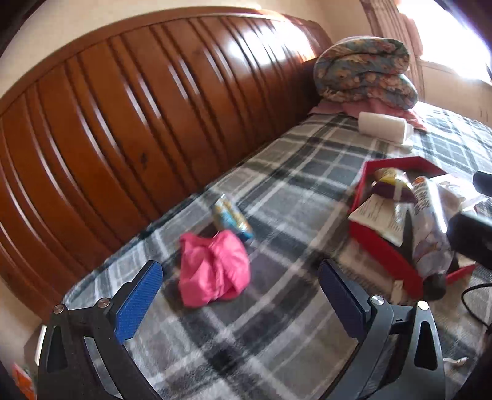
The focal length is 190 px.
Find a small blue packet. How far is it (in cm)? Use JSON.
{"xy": [232, 218], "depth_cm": 30.4}
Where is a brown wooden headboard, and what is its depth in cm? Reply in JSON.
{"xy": [138, 108], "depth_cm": 31.8}
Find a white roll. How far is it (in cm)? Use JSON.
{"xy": [384, 126], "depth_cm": 38.6}
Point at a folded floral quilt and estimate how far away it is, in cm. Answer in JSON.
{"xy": [366, 74], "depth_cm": 43.8}
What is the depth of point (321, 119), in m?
0.612
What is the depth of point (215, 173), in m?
0.491
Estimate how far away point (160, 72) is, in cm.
32.2
